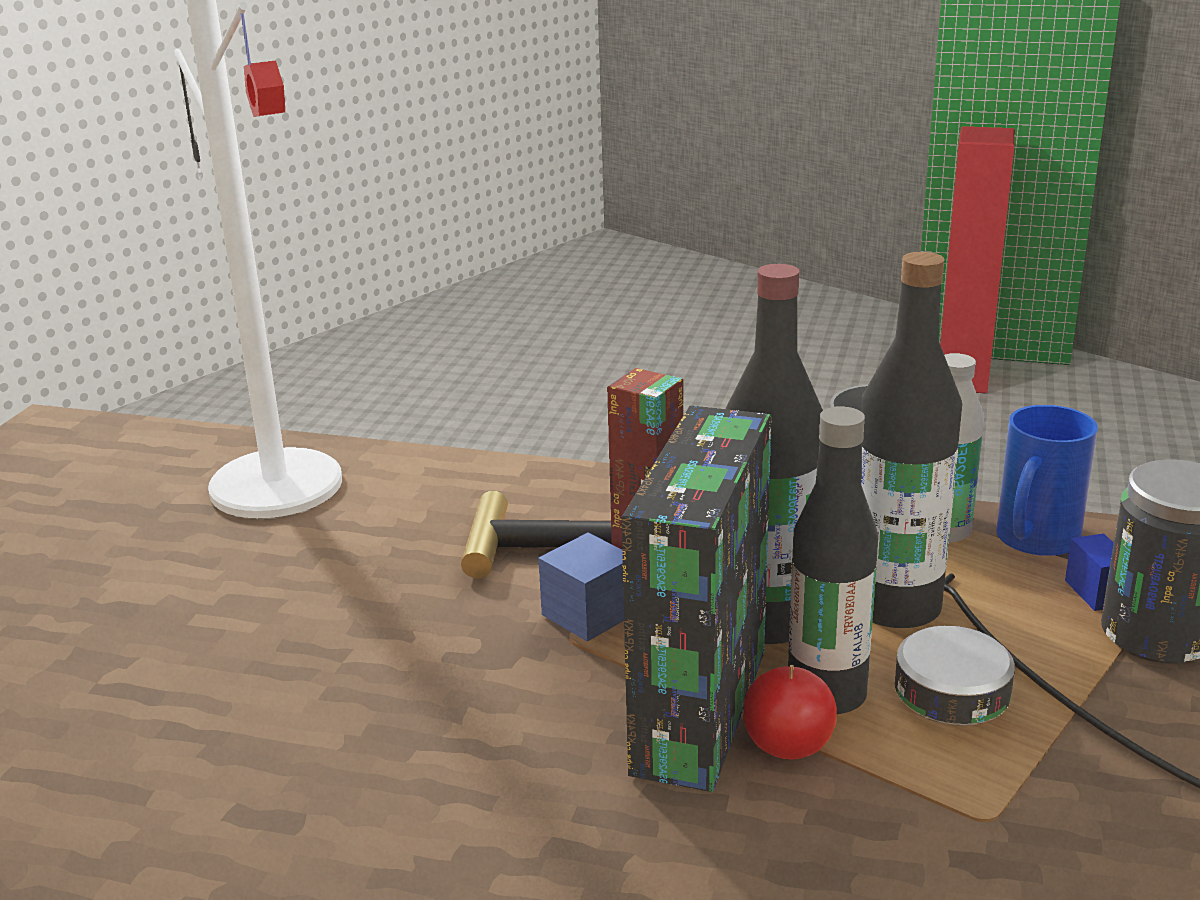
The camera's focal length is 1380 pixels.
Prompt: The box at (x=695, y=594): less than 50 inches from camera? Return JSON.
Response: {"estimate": true}

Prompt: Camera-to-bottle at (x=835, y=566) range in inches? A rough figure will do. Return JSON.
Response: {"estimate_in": 38}

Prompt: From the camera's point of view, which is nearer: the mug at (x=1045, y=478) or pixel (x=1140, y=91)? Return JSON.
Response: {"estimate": "mug at (x=1045, y=478)"}

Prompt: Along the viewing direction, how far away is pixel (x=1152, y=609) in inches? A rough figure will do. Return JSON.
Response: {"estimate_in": 41}

